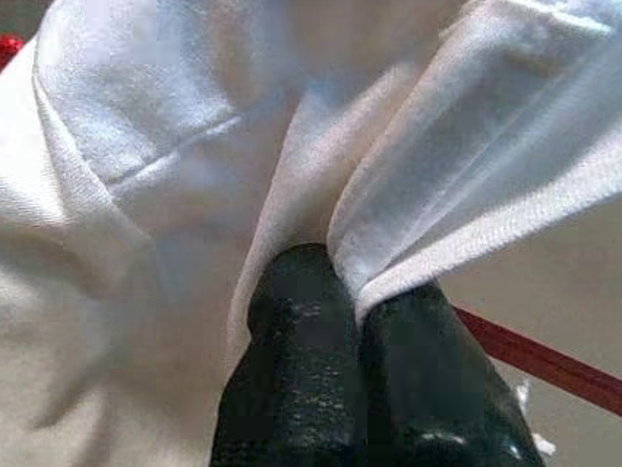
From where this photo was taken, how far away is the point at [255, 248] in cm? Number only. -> 8.6
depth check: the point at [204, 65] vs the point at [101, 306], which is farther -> point at [101, 306]
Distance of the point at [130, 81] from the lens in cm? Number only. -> 8.5
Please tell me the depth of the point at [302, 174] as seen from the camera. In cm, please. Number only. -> 8.1
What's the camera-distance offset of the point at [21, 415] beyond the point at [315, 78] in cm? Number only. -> 4.1
